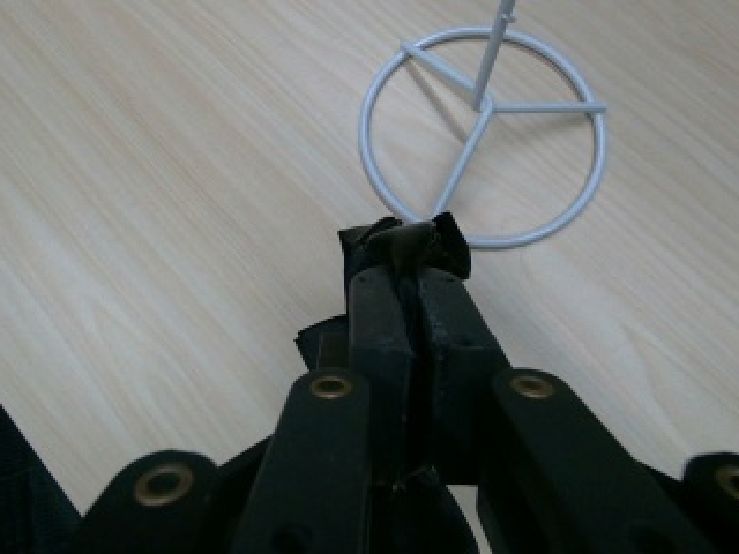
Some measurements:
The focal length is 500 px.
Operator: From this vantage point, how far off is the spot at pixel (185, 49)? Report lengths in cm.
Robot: About 29.7 cm
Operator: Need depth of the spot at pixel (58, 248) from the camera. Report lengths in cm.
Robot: About 26.6 cm
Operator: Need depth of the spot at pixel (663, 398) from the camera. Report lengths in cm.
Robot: About 24.9 cm
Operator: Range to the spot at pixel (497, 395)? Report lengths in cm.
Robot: About 7.0 cm
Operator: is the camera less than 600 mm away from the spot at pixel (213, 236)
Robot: Yep
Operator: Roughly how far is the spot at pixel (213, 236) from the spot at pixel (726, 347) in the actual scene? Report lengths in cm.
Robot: About 27.0 cm
